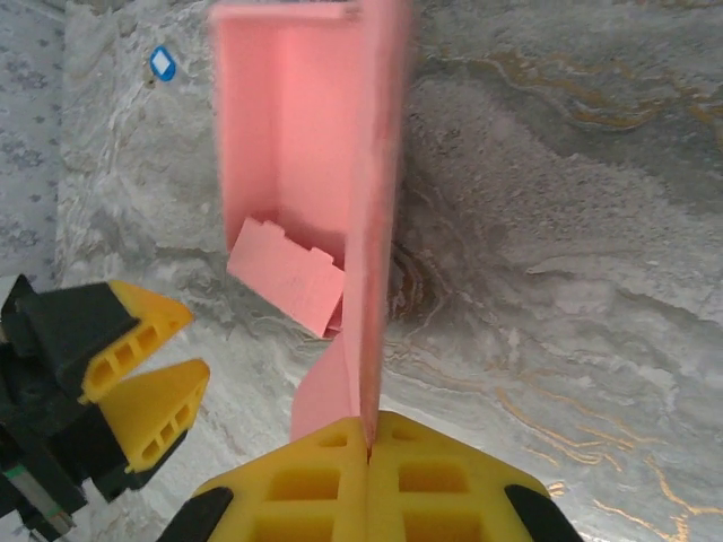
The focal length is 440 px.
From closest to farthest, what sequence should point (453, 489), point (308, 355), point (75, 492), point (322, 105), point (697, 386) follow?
point (453, 489)
point (697, 386)
point (75, 492)
point (322, 105)
point (308, 355)

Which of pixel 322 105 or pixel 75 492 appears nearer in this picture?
pixel 75 492

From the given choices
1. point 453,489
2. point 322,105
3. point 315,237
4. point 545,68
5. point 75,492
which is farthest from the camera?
point 315,237

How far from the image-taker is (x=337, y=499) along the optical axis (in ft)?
0.201

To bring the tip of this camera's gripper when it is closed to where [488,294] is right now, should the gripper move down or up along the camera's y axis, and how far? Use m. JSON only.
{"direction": "up", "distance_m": 0.024}

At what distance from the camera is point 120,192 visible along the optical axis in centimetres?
48.7

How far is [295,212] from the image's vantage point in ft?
0.920

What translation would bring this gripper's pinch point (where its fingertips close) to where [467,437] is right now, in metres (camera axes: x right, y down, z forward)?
(0.053, 0.051, 0.135)

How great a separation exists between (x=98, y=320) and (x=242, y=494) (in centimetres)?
16.4

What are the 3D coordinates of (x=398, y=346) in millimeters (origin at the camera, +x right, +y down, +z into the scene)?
(20, 43, 257)

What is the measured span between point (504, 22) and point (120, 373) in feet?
0.833

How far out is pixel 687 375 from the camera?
6.82 inches

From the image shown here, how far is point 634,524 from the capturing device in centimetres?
18.1

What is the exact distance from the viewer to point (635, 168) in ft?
0.614

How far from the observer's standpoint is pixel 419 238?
25.1 cm

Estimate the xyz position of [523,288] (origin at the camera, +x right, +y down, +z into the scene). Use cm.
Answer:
(7.8, 0.8, 21.4)

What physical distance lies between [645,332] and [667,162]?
71 mm

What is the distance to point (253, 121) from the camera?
0.260 m

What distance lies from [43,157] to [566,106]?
691 mm

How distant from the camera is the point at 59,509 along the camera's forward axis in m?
0.191

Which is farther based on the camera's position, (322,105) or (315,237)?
(315,237)

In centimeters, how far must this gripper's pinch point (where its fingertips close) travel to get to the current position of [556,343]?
14.2

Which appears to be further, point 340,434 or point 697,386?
point 697,386

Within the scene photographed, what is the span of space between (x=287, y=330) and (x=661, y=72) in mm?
254

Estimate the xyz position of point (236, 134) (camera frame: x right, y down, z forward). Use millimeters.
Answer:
(-74, -80, 259)

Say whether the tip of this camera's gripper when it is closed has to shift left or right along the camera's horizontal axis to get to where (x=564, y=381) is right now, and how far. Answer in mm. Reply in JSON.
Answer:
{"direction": "right", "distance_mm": 91}

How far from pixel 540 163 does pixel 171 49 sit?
1.289ft
